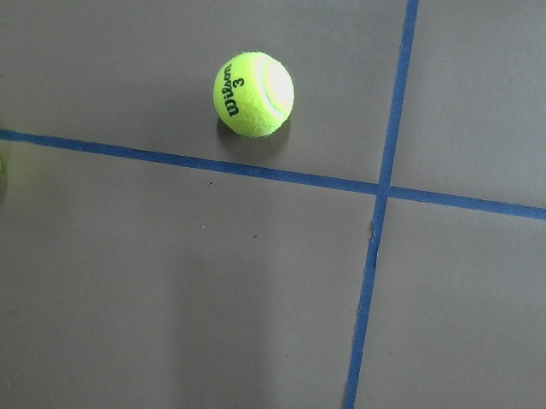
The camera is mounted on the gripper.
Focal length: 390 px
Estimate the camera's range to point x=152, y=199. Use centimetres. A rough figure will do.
roughly 38cm
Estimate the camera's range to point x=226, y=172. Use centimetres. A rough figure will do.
roughly 37cm
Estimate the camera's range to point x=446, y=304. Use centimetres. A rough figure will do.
roughly 36cm
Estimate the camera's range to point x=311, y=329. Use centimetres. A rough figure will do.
roughly 37cm
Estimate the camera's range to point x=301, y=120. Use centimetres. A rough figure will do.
roughly 37cm
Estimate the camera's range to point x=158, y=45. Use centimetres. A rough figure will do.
roughly 37cm
